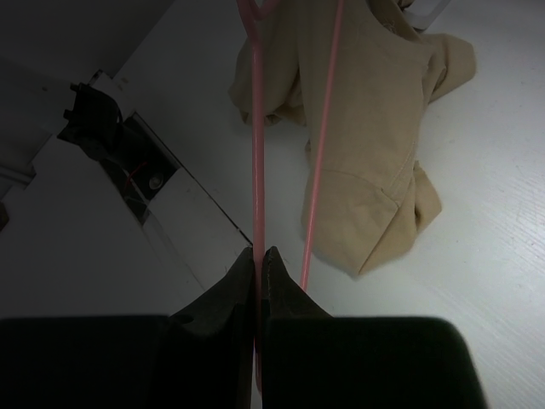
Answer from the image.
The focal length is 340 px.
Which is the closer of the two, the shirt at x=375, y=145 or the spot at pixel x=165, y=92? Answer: the shirt at x=375, y=145
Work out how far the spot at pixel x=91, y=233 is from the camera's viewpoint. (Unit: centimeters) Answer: 61.6 centimetres
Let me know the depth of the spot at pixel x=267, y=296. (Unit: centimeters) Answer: 8.8 centimetres
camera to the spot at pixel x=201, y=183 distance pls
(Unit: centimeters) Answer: 52.1 centimetres
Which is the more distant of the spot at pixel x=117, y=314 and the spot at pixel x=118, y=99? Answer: the spot at pixel x=118, y=99
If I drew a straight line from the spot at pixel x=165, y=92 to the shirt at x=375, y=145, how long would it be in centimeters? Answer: 45.4 centimetres
